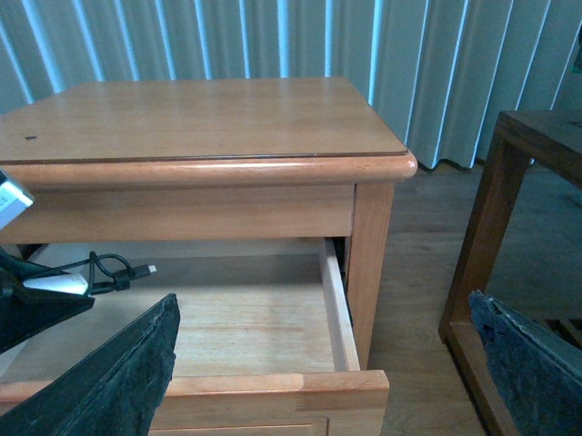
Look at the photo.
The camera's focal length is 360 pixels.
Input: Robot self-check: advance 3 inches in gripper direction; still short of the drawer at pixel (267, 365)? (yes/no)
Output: Yes.
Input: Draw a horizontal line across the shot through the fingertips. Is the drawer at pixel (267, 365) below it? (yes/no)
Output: Yes.
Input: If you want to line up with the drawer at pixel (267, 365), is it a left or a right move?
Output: Going by the photo, left.
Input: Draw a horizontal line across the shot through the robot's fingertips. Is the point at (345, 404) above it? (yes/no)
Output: No.
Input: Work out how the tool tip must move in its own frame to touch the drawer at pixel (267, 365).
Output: Move the gripper 1.3 inches left, 9.6 inches down and 6.7 inches forward.
